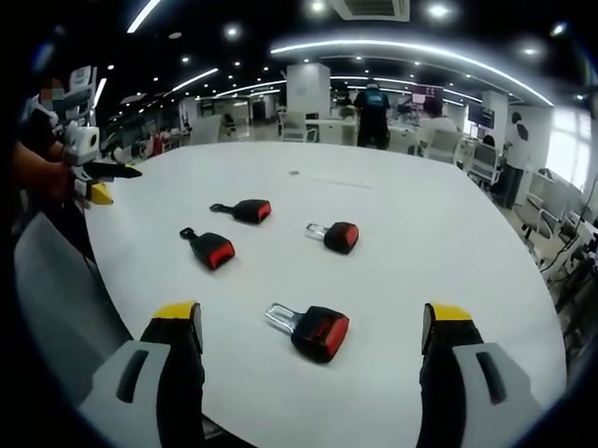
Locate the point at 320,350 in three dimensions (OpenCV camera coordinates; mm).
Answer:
(15, 119, 153)

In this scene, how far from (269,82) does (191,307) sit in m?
6.54

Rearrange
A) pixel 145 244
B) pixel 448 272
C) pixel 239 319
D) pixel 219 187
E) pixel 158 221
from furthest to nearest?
pixel 219 187 > pixel 158 221 > pixel 145 244 > pixel 448 272 > pixel 239 319

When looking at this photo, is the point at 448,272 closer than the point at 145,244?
Yes

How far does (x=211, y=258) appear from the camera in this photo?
261mm

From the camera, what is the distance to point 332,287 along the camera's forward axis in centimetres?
24.2

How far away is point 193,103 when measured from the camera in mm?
4784

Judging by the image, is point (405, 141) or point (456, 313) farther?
point (405, 141)

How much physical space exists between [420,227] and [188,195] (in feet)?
2.06

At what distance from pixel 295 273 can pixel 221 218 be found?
0.23 m

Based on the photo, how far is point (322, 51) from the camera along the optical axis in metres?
3.69

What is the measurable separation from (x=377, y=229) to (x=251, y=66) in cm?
611.7

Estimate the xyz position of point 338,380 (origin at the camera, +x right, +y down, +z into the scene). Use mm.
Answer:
(32, 149, 137)

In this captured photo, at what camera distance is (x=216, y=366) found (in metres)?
0.14

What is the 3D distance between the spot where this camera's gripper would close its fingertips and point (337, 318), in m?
0.07

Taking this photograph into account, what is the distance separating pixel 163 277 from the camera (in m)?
0.25

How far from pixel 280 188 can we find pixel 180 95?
6720 millimetres

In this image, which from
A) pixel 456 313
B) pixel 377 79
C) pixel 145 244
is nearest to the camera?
pixel 456 313

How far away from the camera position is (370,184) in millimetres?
541

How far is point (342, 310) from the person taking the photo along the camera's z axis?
0.21m

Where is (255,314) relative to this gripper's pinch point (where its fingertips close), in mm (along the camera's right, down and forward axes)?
(-62, 47, 83)

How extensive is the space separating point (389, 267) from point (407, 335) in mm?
112

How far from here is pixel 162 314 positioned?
0.06 meters

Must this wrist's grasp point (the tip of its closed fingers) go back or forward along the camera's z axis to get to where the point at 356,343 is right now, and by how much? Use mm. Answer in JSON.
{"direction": "forward", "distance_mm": 45}

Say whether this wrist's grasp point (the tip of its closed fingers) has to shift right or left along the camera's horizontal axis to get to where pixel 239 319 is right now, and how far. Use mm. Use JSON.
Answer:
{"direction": "left", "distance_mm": 80}

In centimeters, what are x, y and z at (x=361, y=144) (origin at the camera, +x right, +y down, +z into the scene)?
(84.5, -115.4, 273.3)

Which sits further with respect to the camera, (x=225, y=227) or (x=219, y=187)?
(x=219, y=187)
